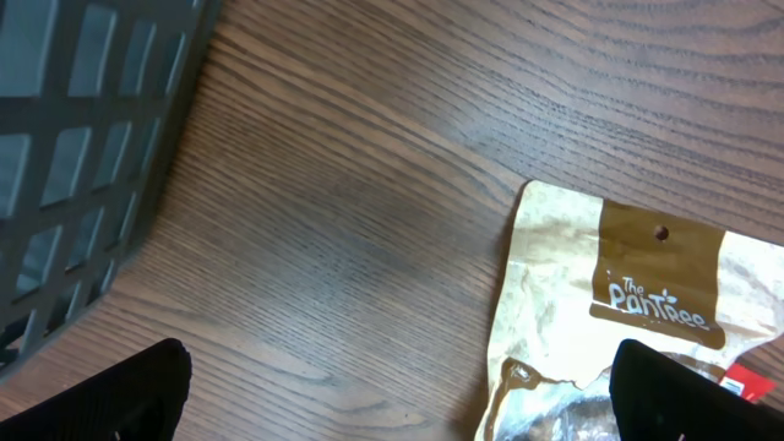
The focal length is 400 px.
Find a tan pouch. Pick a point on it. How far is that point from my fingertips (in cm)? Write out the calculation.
Where the fingertips would meet: pixel (390, 362), depth ≈ 9.5 cm
Tan pouch: pixel (625, 271), depth ≈ 20.5 cm
Forward = object depth − fingertip depth = 20.5 − 9.5 = 11.0 cm
Right of the fingertips ≈ 12.1 cm
Down from the fingertips ≈ -0.8 cm
Distance = √(forward² + right² + down²) = √(11.0² + 12.1² + (-0.8)²) = 16.4 cm
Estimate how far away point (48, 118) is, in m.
0.109
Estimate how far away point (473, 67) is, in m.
0.201
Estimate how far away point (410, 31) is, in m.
0.199
